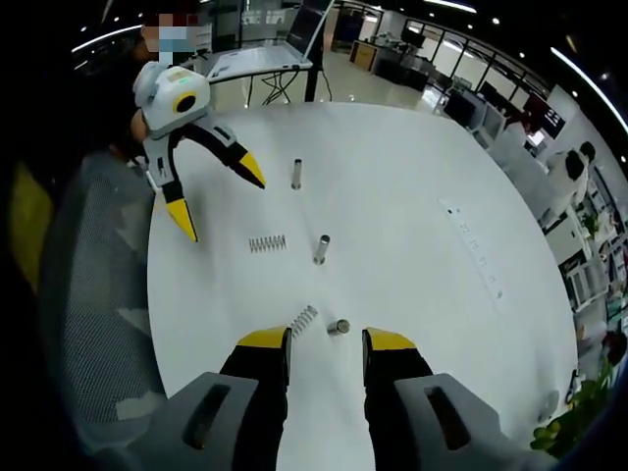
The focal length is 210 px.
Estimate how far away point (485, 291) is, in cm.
30.8
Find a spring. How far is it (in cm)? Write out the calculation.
Pixel: (276, 242)
Edges: (249, 246), (284, 242)
Apparent span = √((284 - 249)² + (246 - 242)²) = 35 px
Physical span ≈ 5.2 cm
Depth = focal length × physical span / apparent span = 210 × 5.2 / 35 = 31.2 cm
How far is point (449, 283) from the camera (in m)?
0.306
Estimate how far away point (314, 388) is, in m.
0.204
